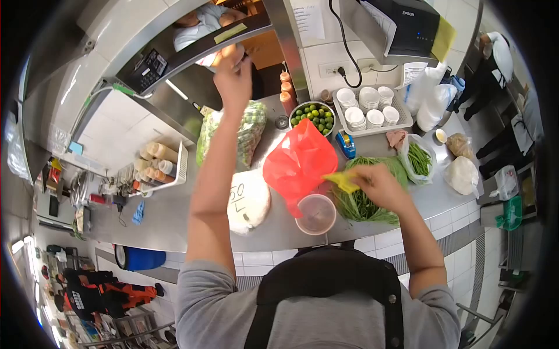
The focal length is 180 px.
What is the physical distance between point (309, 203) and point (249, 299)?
412mm

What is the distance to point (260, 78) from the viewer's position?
136.0cm

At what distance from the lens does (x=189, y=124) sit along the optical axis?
84.9 centimetres

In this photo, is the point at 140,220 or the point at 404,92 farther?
the point at 140,220

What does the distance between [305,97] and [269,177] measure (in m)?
0.396

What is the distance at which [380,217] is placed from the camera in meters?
0.525

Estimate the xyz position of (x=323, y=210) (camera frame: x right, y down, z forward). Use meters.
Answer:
(0.160, 0.105, 0.584)

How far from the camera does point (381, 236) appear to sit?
129.2cm

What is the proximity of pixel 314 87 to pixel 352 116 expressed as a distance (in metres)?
0.199

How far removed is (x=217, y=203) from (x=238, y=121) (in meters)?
0.171

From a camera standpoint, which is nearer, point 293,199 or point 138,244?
point 293,199

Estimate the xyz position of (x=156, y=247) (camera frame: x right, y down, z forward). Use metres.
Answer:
(-0.796, 0.456, 0.939)

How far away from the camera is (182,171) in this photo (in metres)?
0.828

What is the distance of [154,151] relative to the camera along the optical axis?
28.51 inches

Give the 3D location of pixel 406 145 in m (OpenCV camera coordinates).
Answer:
(0.472, -0.124, 0.512)

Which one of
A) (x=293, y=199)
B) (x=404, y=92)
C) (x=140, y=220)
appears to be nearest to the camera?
(x=293, y=199)

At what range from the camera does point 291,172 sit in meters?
0.597

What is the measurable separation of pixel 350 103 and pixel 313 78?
18.5 centimetres

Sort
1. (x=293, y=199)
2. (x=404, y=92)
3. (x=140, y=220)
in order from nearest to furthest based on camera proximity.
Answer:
1. (x=293, y=199)
2. (x=404, y=92)
3. (x=140, y=220)

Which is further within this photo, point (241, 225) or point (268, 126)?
point (268, 126)

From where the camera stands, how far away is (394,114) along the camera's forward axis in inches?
22.87

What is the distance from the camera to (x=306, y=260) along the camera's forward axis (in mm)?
319

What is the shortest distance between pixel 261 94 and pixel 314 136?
3.968 feet
